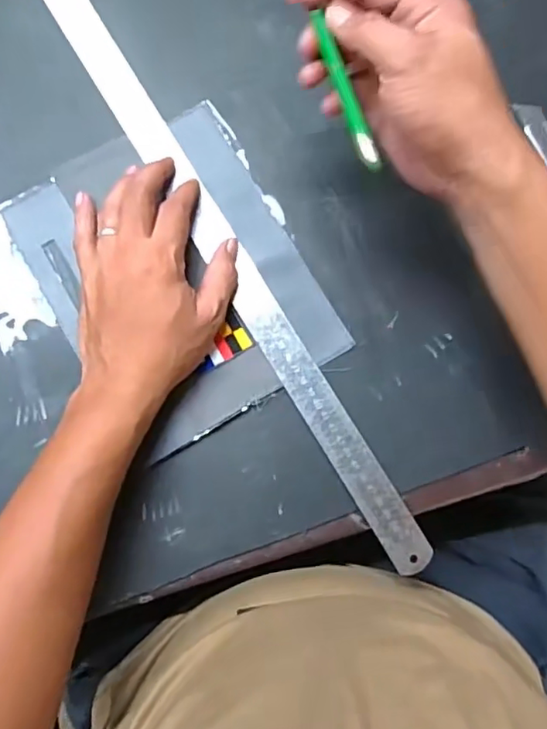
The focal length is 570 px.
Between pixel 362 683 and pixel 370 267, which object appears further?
pixel 370 267

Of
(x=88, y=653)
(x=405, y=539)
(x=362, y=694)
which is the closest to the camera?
(x=362, y=694)

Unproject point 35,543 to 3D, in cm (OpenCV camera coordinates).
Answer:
(-13.1, 9.8, 31.3)

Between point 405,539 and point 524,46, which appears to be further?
point 524,46

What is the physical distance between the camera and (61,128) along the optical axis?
1.391 ft

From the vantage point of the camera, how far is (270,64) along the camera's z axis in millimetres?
439

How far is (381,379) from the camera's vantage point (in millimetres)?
414

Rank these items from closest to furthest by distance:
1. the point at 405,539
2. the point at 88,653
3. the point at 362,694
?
the point at 362,694 < the point at 405,539 < the point at 88,653

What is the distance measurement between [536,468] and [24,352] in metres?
0.373

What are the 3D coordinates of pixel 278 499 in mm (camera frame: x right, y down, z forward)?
(4, 94, 400)

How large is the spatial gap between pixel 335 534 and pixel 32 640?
0.662 ft

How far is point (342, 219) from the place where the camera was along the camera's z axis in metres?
0.420

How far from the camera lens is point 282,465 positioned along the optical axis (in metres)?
0.402

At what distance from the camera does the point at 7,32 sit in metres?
0.431

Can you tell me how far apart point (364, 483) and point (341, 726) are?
16.0 cm

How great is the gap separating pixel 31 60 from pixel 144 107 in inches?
3.79

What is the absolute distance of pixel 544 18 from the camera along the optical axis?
46.6 centimetres

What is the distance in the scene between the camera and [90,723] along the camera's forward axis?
458mm

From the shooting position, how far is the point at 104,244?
0.382m

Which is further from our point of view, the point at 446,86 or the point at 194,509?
the point at 194,509

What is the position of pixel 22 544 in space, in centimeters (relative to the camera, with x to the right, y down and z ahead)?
(-13.8, 9.9, 31.3)

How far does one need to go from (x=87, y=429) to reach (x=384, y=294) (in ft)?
0.754

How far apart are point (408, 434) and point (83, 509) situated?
224 mm
